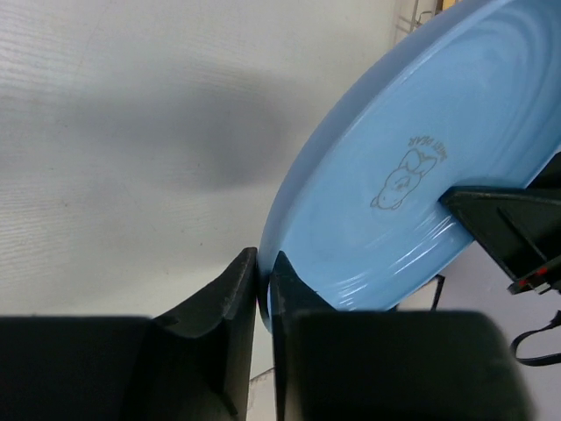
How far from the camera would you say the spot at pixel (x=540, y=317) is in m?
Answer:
~0.671 metres
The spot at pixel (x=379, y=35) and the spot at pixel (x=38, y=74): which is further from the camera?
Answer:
the spot at pixel (x=379, y=35)
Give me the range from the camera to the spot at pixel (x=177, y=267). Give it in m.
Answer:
~0.307 metres
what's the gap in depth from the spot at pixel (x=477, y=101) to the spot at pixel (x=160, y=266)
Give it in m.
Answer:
~0.133 metres
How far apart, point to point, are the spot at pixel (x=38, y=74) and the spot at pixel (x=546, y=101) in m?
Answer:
~0.285 metres
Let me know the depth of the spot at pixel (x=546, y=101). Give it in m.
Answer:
~0.176 metres
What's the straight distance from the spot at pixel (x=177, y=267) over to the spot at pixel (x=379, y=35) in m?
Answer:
~0.357 metres
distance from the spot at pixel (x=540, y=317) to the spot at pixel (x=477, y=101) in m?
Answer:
~0.712 metres
